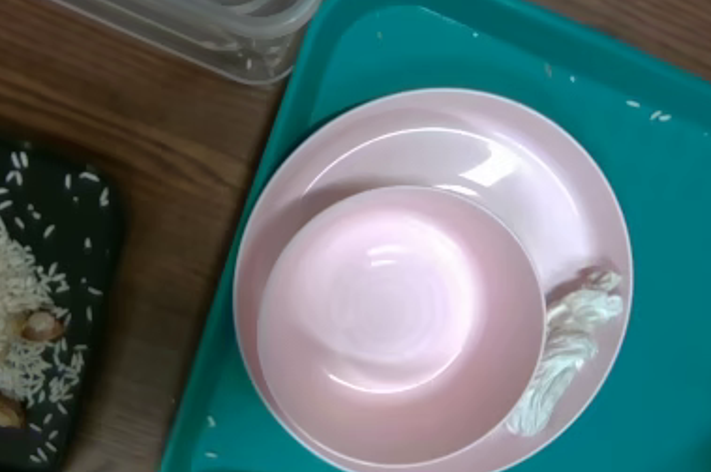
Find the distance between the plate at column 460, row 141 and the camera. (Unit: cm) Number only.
27.5
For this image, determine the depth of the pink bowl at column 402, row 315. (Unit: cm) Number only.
29.3
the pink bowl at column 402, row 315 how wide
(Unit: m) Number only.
0.124
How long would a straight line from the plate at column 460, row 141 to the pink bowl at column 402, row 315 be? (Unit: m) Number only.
0.085
